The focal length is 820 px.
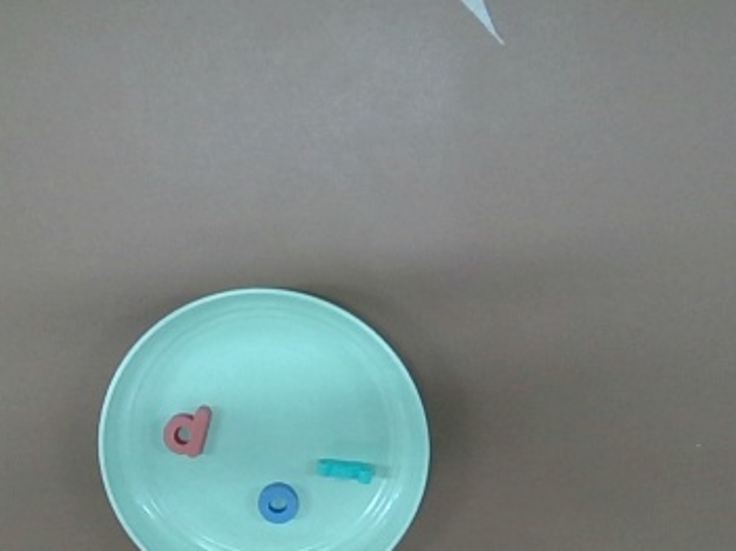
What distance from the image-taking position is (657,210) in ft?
1.62

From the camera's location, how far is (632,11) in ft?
1.58

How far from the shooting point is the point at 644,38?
48.3 centimetres

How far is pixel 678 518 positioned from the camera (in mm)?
518

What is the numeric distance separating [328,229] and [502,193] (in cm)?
10.4

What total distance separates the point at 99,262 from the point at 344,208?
0.15m

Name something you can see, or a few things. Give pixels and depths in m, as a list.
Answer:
- green plate [233,355]: 0.489 m

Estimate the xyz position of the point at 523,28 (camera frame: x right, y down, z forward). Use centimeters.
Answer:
(8.7, -14.0, 48.0)

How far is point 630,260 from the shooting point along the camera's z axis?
1.634ft

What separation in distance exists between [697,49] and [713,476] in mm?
255

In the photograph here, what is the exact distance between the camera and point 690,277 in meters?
0.50

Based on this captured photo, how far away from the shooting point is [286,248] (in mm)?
489

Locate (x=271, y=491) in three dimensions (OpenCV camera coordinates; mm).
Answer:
(-60, 135, 498)

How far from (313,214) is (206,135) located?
0.08 meters

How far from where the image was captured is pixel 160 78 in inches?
18.62
